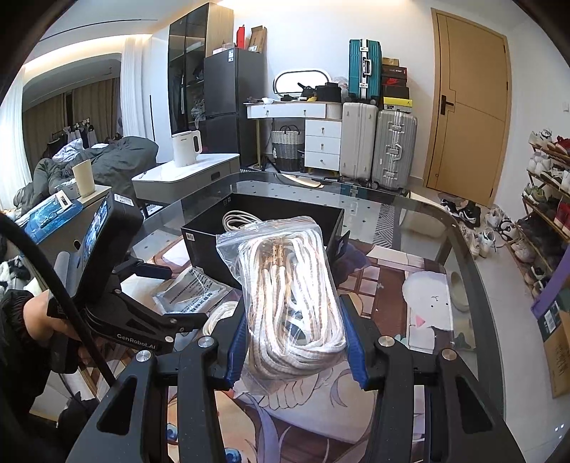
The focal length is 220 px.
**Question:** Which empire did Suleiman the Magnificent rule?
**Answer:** The Ottoman Empire

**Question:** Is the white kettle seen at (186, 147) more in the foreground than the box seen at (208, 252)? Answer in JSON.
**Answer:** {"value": false}

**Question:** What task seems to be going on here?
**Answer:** Moving a bagged coil with grippers

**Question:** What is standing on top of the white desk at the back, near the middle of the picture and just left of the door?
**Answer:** A teal suitcase

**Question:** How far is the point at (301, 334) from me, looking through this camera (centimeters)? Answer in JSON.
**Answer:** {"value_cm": 9.6}

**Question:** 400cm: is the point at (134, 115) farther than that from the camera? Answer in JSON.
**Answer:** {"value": false}

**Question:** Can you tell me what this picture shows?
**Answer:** A black gripper holds a clear plastic bag of coiled, cream-colored material over a glass table in a cluttered room with suitcases, a wooden door and a shoe rack.

